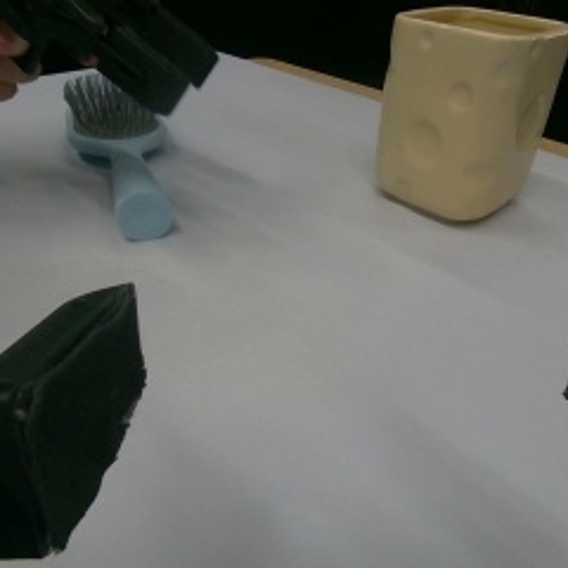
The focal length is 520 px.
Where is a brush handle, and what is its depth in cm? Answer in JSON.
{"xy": [143, 207], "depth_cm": 28.4}
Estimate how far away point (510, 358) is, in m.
0.227
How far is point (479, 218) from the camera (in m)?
0.330
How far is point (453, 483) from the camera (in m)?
0.175
